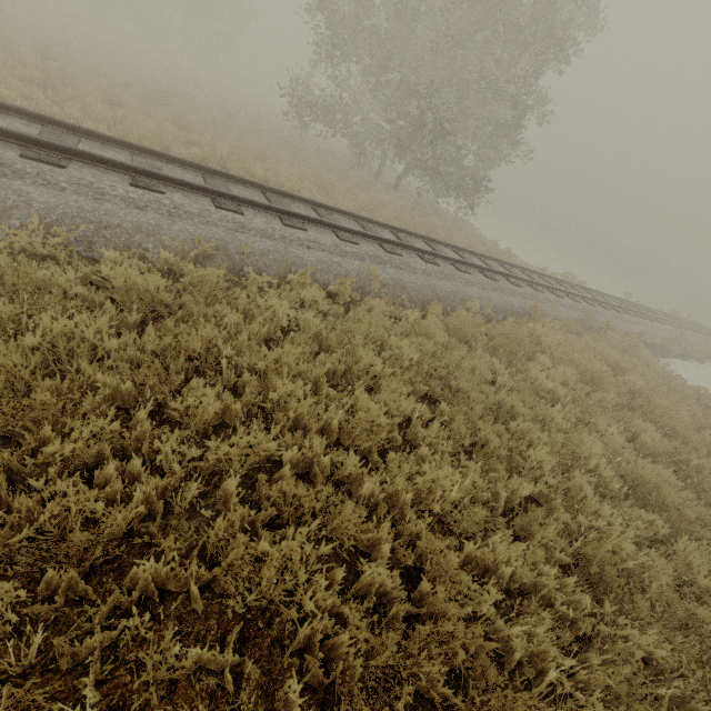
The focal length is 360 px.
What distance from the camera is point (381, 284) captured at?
7.76 meters

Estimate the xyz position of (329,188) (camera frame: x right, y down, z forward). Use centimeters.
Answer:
(-103, -658, 1399)

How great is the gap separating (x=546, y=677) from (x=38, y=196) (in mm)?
7948

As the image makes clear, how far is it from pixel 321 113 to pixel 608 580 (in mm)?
21136

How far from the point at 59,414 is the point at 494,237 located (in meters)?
31.5

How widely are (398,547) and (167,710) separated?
193 cm

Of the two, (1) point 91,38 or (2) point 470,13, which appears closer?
(2) point 470,13

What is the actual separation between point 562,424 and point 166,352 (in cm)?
574

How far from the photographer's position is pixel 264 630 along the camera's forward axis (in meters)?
2.57

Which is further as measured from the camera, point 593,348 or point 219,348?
point 593,348

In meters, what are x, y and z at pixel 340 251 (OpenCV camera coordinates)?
(-0.34, -2.35, 8.04)

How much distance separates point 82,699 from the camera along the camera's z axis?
200 centimetres

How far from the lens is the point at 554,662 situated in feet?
9.40

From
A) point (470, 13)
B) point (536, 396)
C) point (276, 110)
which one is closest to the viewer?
point (536, 396)

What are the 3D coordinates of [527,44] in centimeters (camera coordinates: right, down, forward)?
(724, -1309, 1499)

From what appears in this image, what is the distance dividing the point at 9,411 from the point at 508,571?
4385 mm

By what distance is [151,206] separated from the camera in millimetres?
6004

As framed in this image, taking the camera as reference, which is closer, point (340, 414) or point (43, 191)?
point (340, 414)

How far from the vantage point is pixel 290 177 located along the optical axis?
12852 millimetres

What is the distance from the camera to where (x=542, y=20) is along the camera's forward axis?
1420 cm

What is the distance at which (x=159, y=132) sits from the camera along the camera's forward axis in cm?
975

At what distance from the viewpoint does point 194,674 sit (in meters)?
2.25

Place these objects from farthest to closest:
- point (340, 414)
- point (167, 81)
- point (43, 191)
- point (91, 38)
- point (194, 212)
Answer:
point (91, 38) > point (167, 81) > point (194, 212) > point (43, 191) > point (340, 414)
